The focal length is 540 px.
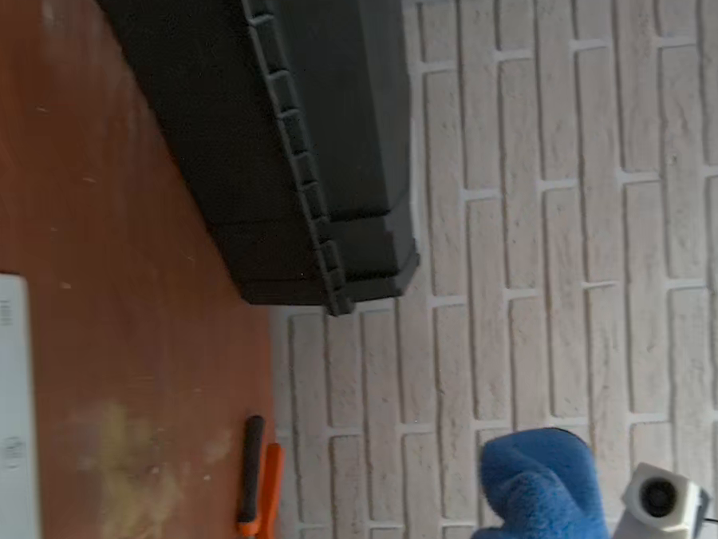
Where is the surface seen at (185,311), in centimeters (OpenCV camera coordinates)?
(-13.0, 3.3, 41.8)

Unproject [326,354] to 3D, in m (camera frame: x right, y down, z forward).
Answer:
(-0.039, 0.104, 0.670)

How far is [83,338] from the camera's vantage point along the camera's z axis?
0.304 meters

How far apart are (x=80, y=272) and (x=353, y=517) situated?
0.465 m

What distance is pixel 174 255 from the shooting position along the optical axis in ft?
1.347

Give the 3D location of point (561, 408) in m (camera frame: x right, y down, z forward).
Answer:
(0.243, 0.157, 0.611)

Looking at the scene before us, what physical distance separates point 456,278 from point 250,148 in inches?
12.76

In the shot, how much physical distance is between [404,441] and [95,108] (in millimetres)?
464

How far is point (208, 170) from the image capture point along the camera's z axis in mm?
427

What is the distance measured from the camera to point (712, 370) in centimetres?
58.4

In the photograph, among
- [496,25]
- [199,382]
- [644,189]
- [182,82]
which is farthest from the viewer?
[496,25]

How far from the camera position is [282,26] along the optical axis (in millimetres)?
354

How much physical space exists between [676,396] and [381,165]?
0.441 m

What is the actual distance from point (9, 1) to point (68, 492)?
0.226 m

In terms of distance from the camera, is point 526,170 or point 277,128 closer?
point 277,128

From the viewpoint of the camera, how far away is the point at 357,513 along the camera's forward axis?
0.642 m

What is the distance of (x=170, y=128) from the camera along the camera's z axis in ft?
1.339

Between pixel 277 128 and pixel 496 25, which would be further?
pixel 496 25

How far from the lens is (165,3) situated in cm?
36.0

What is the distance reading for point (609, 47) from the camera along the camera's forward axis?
2.162 feet

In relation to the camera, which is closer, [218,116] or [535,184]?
[218,116]

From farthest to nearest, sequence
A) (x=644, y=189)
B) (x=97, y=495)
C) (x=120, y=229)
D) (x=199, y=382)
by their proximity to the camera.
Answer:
(x=644, y=189) → (x=199, y=382) → (x=120, y=229) → (x=97, y=495)

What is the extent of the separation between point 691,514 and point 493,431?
0.341 metres
